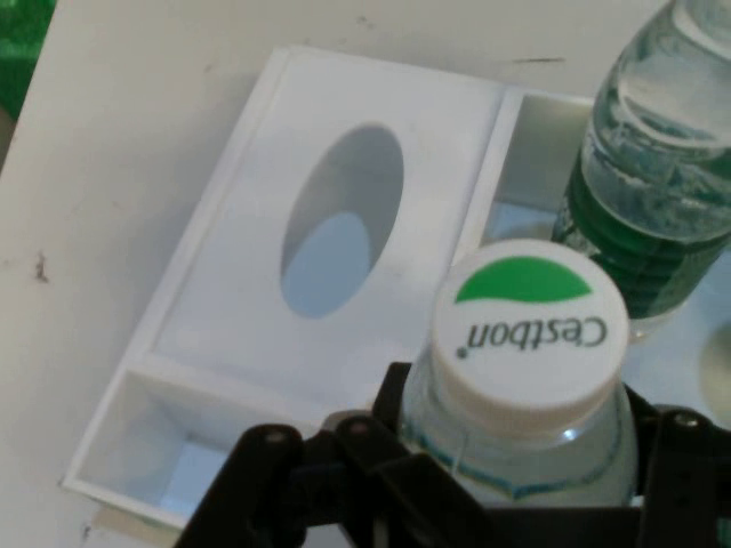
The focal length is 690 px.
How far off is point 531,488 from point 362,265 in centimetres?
20.9

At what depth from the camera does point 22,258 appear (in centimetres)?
35.4

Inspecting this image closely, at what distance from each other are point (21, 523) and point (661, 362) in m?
0.28

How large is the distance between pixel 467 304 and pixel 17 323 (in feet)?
0.93

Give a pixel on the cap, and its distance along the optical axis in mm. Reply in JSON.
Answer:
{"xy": [530, 332], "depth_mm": 121}

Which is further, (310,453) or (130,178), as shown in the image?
(130,178)

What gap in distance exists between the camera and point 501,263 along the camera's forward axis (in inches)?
5.16

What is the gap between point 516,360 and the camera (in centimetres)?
11.8

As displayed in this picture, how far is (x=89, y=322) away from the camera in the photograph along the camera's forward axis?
13.16 inches

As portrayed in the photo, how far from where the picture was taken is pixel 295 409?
0.23m

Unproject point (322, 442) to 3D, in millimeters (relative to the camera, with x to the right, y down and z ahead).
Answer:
(-9, 34, 138)

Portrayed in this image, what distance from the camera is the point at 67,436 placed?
30.9 cm

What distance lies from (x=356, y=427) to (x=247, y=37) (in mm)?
331

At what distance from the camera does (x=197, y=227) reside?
263 millimetres

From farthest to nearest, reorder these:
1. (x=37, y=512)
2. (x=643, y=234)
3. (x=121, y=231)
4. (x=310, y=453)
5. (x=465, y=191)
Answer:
(x=121, y=231)
(x=37, y=512)
(x=465, y=191)
(x=643, y=234)
(x=310, y=453)

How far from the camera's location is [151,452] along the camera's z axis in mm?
269

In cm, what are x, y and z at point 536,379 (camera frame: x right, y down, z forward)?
(2.8, 1.8, 11.5)

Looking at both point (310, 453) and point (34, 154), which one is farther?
point (34, 154)
